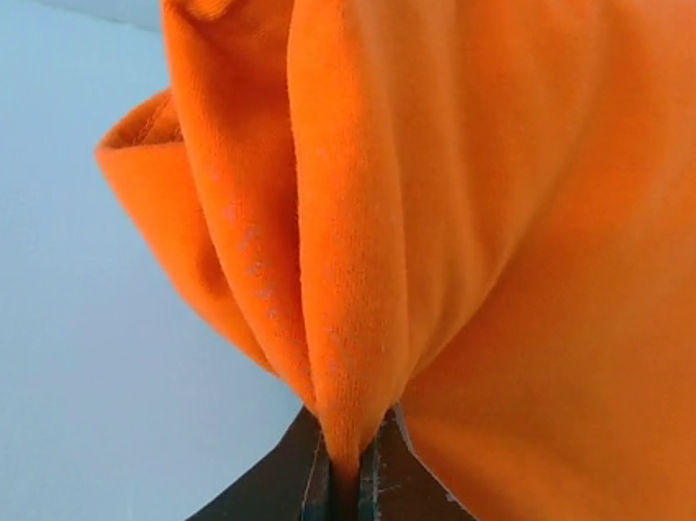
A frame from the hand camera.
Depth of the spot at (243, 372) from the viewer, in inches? 18.0
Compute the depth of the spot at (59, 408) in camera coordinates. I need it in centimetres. 37.2
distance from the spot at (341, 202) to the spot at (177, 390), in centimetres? 34.8
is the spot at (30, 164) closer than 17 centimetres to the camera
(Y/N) N
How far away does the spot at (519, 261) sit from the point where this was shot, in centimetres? 15.8
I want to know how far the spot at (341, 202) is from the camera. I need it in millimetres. 105
